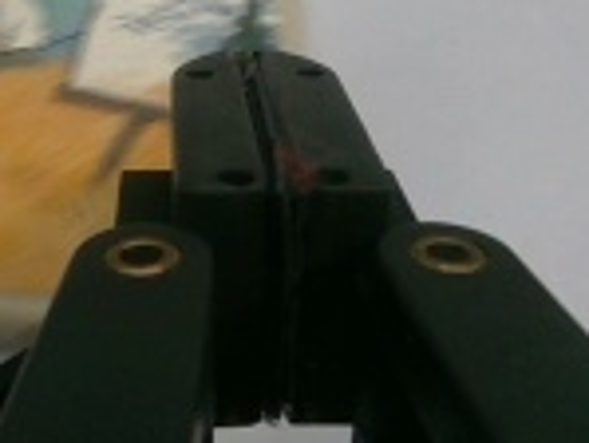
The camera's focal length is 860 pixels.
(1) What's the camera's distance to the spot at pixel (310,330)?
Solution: 92 millimetres
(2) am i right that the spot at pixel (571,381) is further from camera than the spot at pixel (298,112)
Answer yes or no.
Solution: No
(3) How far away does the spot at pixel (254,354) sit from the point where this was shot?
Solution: 92 millimetres
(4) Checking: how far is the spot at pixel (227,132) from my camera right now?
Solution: 102 millimetres
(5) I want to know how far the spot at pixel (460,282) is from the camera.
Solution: 79 millimetres
